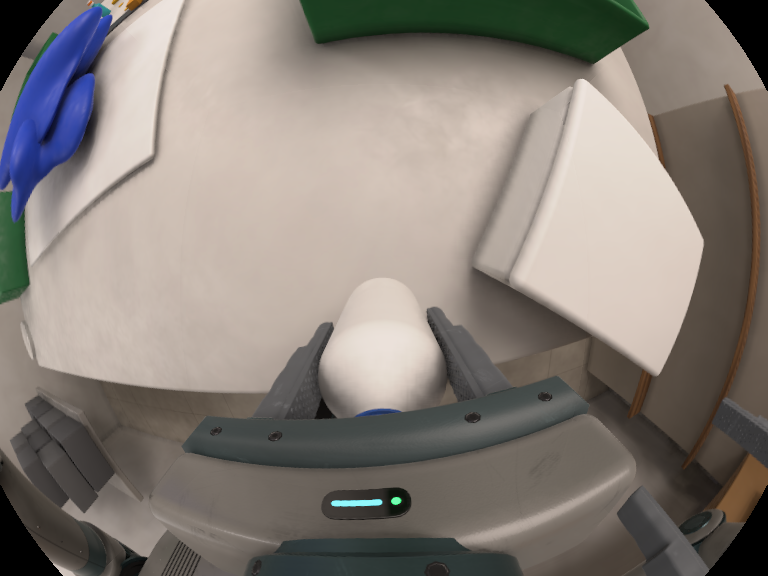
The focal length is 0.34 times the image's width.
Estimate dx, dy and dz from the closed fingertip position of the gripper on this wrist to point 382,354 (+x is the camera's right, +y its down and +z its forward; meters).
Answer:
(0.001, -0.001, -0.086)

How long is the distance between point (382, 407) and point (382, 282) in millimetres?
148

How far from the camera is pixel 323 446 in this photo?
61 millimetres

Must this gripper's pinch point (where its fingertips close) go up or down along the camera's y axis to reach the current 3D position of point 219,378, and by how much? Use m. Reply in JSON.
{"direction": "down", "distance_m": 0.145}

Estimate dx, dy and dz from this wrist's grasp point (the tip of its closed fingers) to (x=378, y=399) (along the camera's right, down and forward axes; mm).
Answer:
(0, 15, -101)

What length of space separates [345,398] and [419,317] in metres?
0.073

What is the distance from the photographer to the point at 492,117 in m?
0.331

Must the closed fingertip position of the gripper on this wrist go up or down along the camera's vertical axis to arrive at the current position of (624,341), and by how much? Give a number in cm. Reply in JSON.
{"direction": "down", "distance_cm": 4.4}

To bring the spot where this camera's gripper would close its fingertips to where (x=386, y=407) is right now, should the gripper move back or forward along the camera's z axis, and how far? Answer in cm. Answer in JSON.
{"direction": "back", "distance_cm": 10.6}

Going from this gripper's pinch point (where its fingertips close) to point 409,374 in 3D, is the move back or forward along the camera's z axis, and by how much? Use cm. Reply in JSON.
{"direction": "back", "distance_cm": 8.9}

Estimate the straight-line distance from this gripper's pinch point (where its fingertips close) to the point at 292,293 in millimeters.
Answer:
230

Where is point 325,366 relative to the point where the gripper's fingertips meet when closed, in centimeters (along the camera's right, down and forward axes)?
(-2.9, 0.9, -7.5)

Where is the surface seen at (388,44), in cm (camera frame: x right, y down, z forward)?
(0.8, -40.9, 30.0)

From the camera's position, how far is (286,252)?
373 mm

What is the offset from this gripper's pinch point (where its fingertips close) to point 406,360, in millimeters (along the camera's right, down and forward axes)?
(13, 2, -86)

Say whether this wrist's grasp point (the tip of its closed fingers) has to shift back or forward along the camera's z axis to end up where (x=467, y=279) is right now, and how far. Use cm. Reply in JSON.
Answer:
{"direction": "forward", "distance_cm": 17.9}

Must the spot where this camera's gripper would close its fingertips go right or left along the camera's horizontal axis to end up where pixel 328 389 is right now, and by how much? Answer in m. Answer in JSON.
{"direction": "left", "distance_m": 0.027}

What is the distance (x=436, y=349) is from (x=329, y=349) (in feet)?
0.187

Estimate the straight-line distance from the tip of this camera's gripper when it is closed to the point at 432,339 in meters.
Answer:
0.073

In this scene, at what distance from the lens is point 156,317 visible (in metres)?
0.393
